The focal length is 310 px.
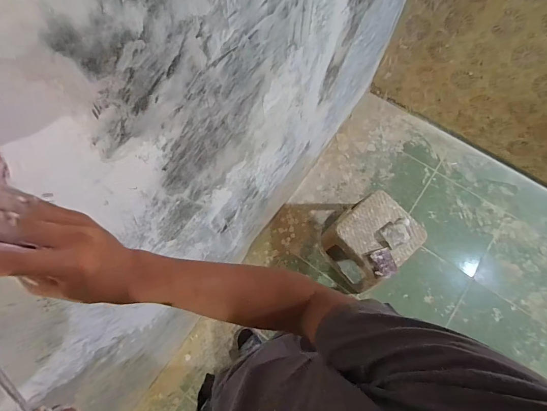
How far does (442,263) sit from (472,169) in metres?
0.576

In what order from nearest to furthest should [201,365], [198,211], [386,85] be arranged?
1. [198,211]
2. [201,365]
3. [386,85]

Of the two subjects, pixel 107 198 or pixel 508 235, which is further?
pixel 508 235

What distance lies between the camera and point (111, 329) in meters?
0.710

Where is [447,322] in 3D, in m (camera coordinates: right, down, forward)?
(0.805, 0.541, 1.460)

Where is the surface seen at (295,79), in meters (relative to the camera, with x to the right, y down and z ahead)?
(0.054, -0.310, 0.775)

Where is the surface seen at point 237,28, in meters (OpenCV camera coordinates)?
(-0.053, -0.256, 0.456)

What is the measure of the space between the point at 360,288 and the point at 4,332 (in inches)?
54.11

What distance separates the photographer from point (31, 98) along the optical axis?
0.270 meters

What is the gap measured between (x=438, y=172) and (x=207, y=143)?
61.06 inches

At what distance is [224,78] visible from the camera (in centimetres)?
50.3

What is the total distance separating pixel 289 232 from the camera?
1612 millimetres

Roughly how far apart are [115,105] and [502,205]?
6.273ft

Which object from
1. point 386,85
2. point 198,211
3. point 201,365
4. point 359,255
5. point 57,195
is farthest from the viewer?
point 386,85

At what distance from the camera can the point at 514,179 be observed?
1.703 metres

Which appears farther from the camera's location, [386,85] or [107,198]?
[386,85]

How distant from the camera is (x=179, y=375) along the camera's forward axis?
1.463 meters

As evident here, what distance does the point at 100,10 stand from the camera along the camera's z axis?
0.902ft

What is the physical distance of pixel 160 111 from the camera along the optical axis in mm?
417

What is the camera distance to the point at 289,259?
1590mm

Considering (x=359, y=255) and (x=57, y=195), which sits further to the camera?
(x=359, y=255)

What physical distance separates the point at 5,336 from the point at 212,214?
0.474 m

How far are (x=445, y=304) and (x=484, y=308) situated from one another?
0.682 feet
